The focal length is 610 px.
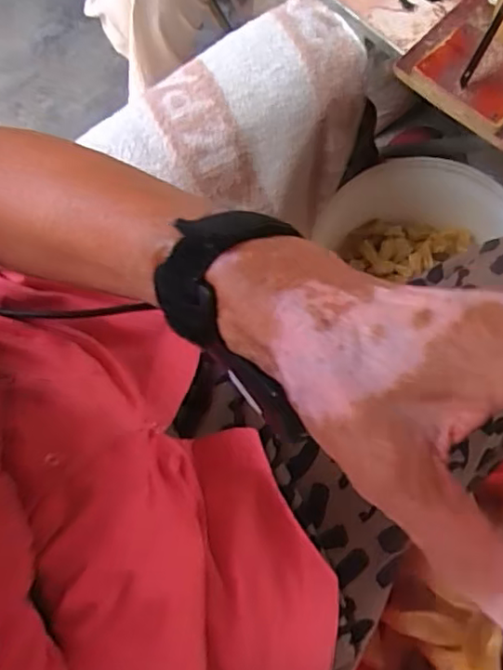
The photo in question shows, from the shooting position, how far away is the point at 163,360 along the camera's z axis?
0.423m

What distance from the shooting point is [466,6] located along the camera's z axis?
0.450 m

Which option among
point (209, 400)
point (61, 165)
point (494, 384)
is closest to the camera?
point (494, 384)

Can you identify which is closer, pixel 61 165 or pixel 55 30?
pixel 61 165

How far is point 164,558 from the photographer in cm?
33.3

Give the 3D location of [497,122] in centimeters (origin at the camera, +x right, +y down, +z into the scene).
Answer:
(17.8, -15.6, 39.9)

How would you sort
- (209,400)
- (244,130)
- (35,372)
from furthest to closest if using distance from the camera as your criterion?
(244,130) → (209,400) → (35,372)

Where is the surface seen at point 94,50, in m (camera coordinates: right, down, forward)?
(-0.297, -0.568, 1.221)

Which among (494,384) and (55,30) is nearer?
(494,384)

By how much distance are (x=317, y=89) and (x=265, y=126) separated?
56 millimetres

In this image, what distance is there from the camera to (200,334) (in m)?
0.236

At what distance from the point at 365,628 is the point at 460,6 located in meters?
0.463

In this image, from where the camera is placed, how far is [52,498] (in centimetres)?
31.5

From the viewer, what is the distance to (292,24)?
492mm

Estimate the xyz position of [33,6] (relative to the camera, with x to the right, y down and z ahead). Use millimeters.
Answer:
(-449, -712, 1339)

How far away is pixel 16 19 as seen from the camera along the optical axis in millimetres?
1349

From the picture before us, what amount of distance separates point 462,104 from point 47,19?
112.4cm

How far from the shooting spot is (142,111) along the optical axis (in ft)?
1.558

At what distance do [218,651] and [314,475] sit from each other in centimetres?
10.1

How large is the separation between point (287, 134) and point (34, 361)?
26.1 cm

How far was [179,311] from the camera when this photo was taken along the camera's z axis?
23.7 cm

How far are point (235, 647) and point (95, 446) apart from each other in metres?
0.129
